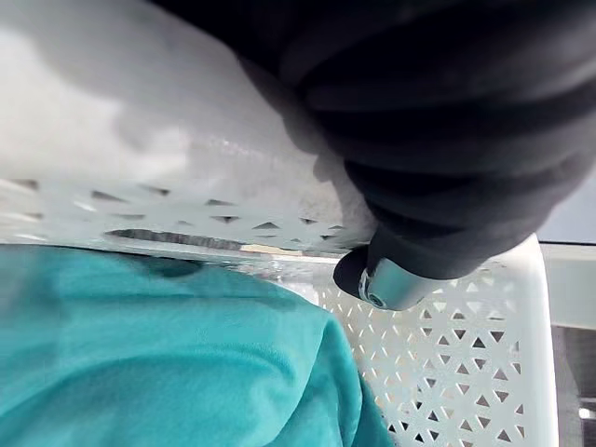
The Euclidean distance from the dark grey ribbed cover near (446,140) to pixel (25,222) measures 100 mm.
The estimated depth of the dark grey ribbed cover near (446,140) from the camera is 48 mm.
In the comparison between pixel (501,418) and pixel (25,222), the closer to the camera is pixel (25,222).
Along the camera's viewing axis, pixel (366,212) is 78 mm out.
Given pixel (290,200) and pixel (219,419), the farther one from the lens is pixel (219,419).
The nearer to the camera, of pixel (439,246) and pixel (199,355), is pixel (439,246).
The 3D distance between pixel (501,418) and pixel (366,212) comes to 131 mm.
